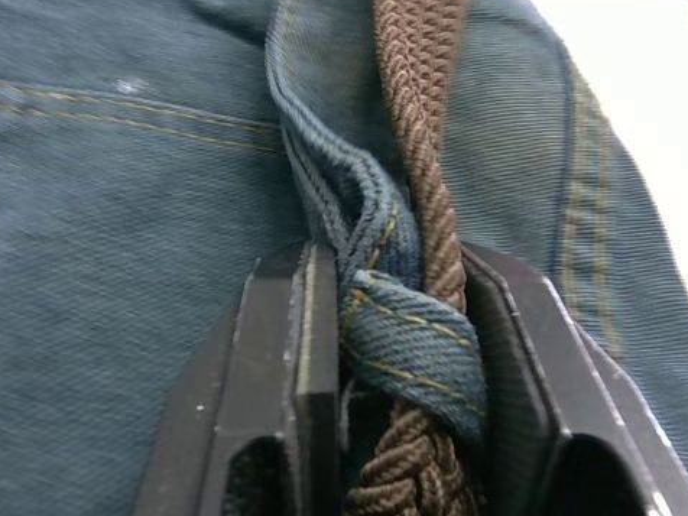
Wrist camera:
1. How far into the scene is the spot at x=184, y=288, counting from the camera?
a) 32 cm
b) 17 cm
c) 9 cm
c
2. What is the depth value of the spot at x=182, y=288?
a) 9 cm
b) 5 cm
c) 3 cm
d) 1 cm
a
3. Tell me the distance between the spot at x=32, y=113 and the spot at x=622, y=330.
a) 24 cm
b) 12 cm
b
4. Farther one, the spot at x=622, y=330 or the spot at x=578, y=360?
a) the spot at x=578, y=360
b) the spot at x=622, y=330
b
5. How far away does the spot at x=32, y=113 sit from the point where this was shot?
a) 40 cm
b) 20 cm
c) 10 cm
c
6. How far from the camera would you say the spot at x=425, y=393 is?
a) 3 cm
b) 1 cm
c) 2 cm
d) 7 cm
d
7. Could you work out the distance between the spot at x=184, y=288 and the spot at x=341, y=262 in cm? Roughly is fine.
3 cm
